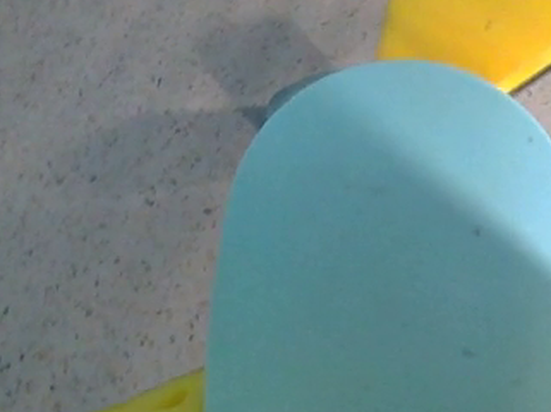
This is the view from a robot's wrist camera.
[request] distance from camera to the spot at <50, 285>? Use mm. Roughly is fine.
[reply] About 334 millimeters
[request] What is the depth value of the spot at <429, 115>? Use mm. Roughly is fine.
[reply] About 69 millimeters
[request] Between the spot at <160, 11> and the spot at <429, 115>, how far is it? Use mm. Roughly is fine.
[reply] About 398 millimeters
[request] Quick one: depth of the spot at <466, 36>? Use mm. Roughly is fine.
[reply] About 121 millimeters
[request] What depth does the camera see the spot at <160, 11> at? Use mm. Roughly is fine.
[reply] About 439 millimeters
